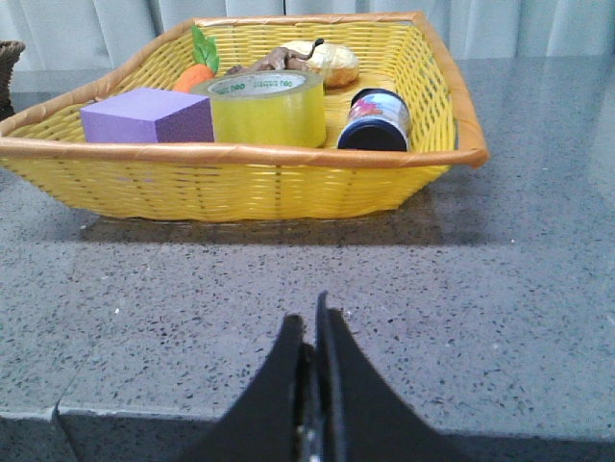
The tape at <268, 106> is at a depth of 35.2 centimetres.
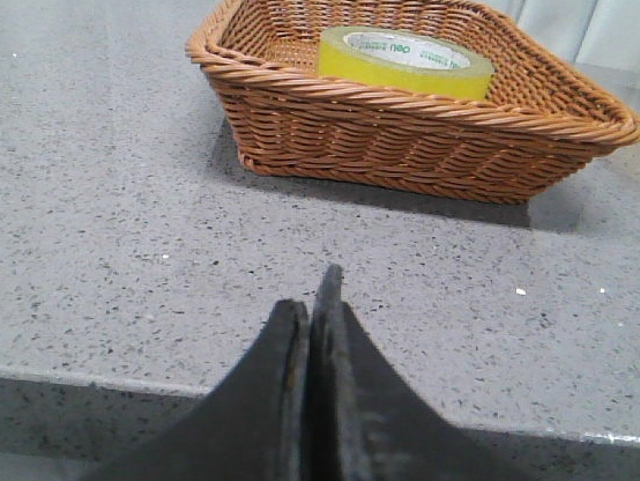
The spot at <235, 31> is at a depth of 37.0 centimetres.
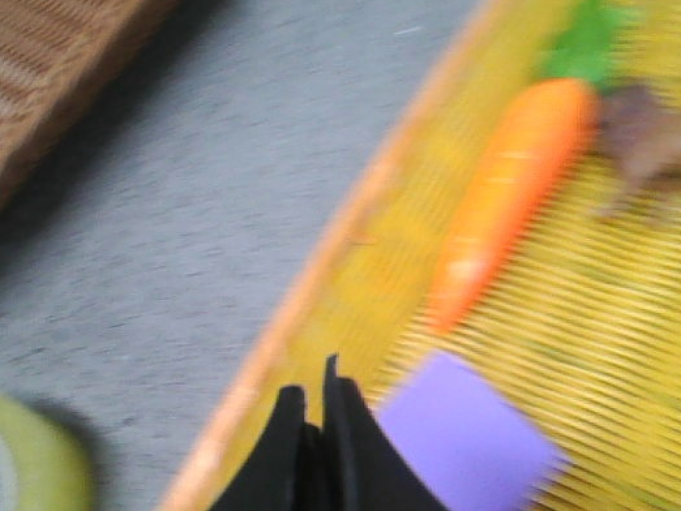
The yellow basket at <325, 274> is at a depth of 27.9 centimetres.
